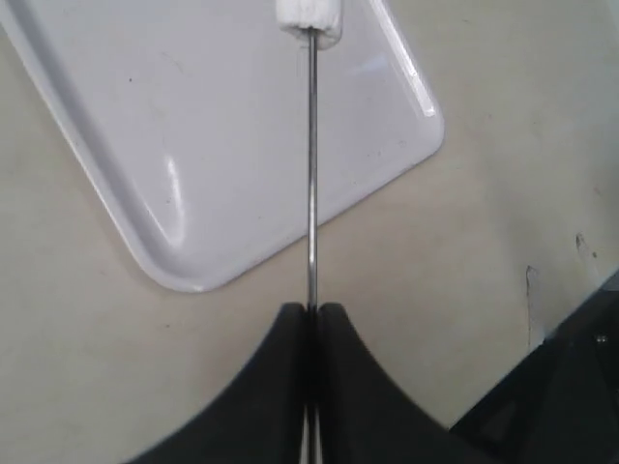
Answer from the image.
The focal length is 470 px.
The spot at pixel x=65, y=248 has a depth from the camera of 213mm.
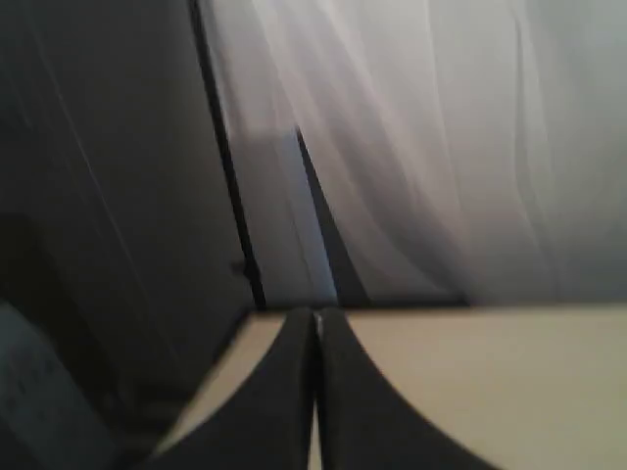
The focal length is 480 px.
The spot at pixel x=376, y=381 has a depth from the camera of 83mm.
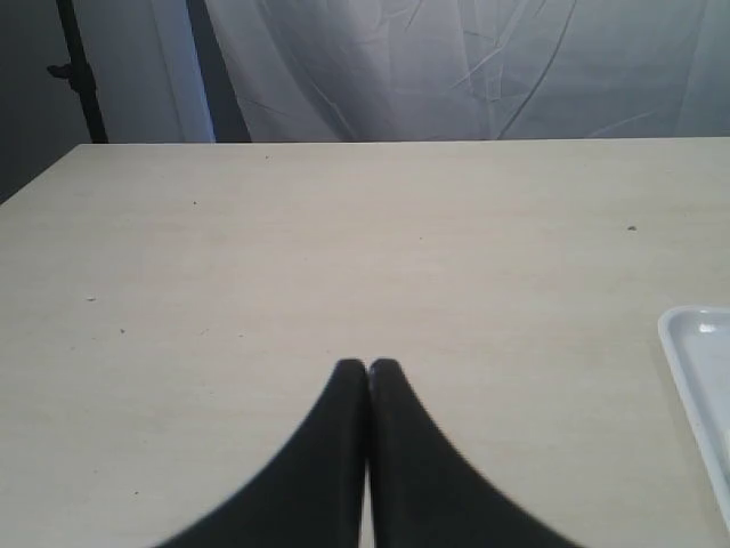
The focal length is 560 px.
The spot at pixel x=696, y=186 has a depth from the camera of 546mm.
